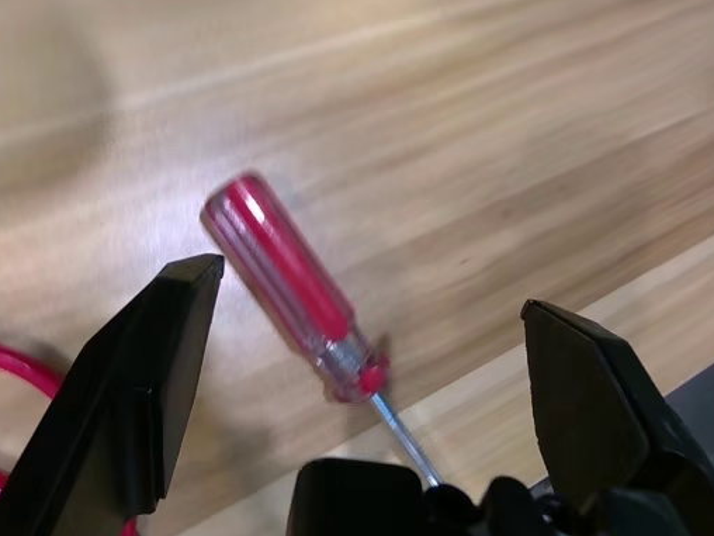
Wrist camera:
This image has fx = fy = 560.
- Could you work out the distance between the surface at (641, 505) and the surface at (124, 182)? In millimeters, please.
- ~174 millimeters
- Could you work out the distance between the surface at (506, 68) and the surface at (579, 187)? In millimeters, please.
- ~59 millimeters
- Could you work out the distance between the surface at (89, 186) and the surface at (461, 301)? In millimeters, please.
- ~139 millimeters
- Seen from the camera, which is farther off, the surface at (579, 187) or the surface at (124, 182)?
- the surface at (579, 187)
